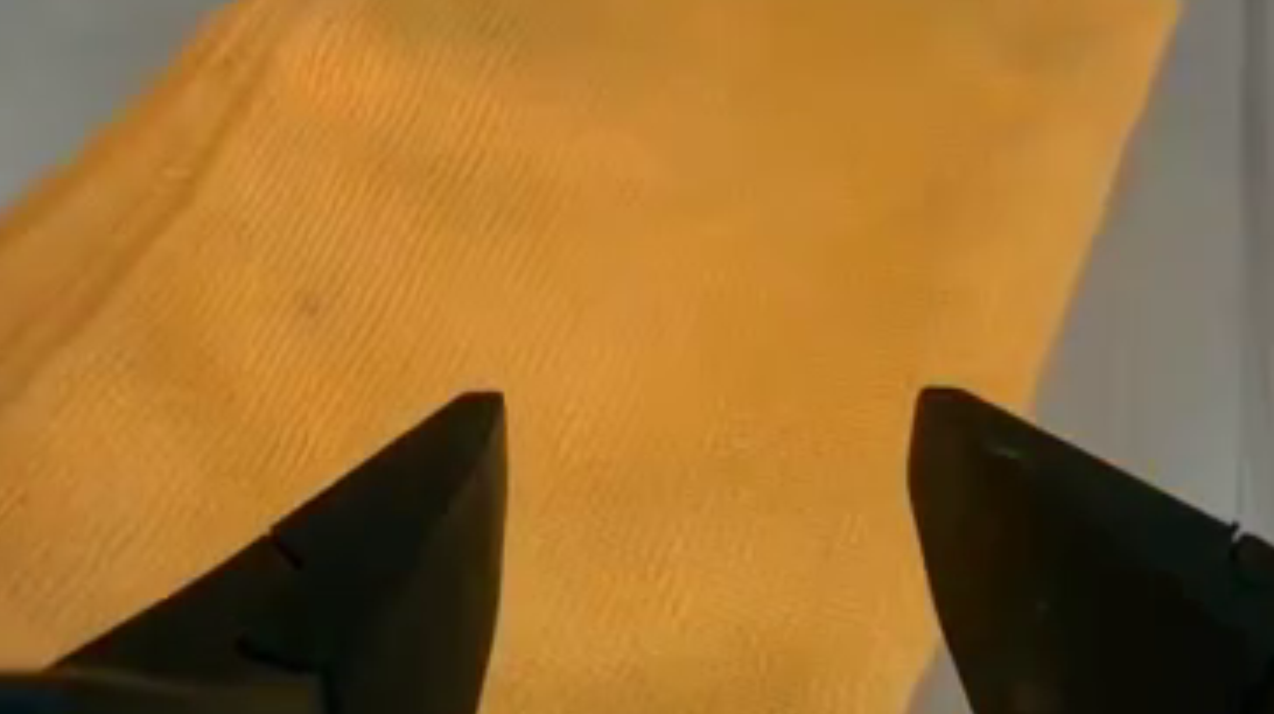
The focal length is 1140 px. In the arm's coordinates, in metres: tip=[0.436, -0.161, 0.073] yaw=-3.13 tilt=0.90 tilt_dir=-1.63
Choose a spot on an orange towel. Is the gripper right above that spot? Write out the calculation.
Orange towel: pixel (631, 141)
Spot straight below the gripper: (626, 634)
Offset right in the image ≈ 0.001 m
Offset up in the image ≈ 0.087 m
Image right, in the arm's axes = (cos(yaw), sin(yaw)) = (cos(-3.13), sin(-3.13)) = (-1.000, -0.012)
Image up, in the arm's axes = (-sin(yaw), cos(yaw)) = (0.012, -1.000)
Move = offset right × image right + offset up × image up = 0.001 × (-1.000, -0.012) + 0.087 × (0.012, -1.000) = (0.000, -0.087) m
New position = tip + move = (0.436, -0.161) + (0.000, -0.087) = (0.436, -0.248) m
Distance to move = √(0.000² + (-0.087)²) = 0.087 m
Lined up (within 0.02 m)? 0.087 ≥ 0.02, so no
